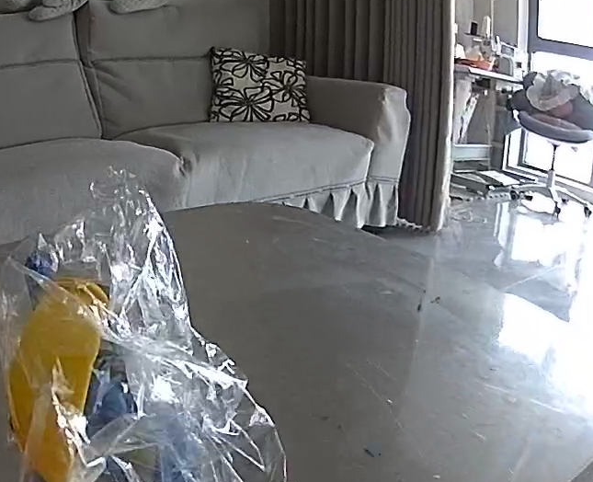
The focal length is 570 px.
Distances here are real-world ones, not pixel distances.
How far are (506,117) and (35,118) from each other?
9.484ft

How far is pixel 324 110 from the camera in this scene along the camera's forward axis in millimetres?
2142

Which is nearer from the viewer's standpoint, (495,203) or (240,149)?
(240,149)

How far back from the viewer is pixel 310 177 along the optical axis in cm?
182.6

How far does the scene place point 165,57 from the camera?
6.820 feet

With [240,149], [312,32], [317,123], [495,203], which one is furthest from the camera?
[495,203]

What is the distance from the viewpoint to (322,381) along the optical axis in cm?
42.0

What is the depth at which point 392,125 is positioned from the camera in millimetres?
2029

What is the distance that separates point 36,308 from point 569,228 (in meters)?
3.015

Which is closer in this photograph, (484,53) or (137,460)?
(137,460)

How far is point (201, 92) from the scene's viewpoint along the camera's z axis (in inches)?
83.40

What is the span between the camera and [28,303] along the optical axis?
112 mm

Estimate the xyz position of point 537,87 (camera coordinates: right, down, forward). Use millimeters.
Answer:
(1422, -955, 3057)

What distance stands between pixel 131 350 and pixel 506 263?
215.0 cm

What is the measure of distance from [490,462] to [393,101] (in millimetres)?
1816

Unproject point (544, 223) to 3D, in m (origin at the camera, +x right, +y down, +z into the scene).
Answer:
(1.294, -0.149, 2.770)

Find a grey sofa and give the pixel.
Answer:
(22,153)

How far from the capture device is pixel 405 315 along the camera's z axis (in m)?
0.544
